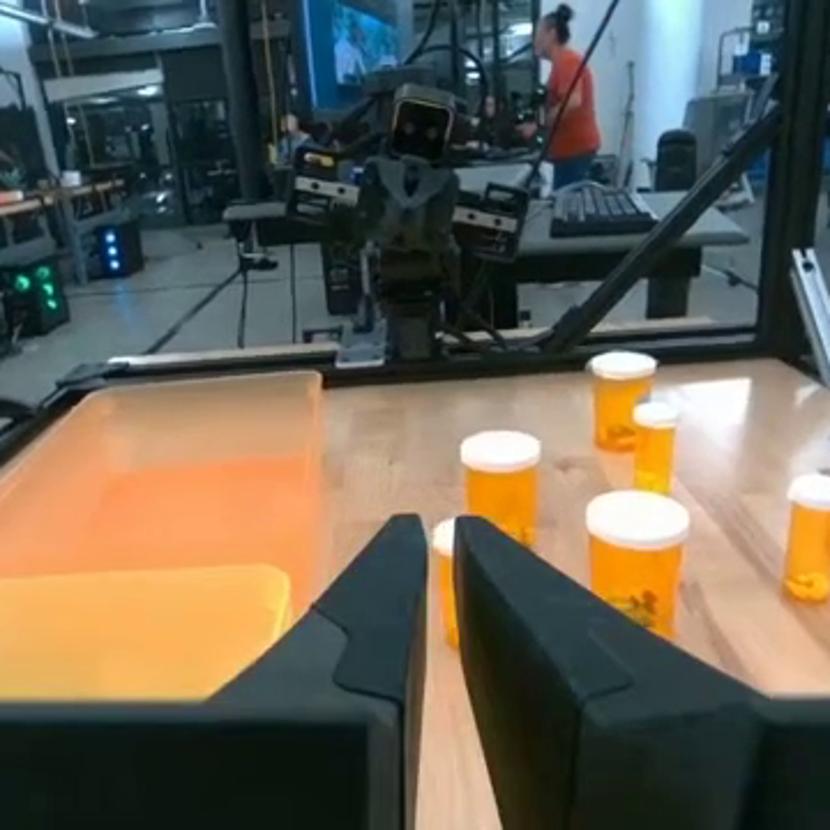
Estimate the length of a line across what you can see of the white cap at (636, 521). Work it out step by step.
Real size ≈ 4.5 cm
Opposite edges: (586, 521), (690, 521)
Size in pixels = 690 - 586 = 104 px
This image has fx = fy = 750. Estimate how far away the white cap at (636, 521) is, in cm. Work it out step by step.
Distance = focal length · real size / size in pixels = 750 · 4.5 / 104 = 32.5 cm
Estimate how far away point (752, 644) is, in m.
0.349
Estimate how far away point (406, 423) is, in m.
0.652
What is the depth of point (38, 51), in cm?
465.9
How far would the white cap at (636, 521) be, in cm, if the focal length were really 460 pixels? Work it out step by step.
Distance = focal length · real size / size in pixels = 460 · 4.5 / 104 = 19.9 cm
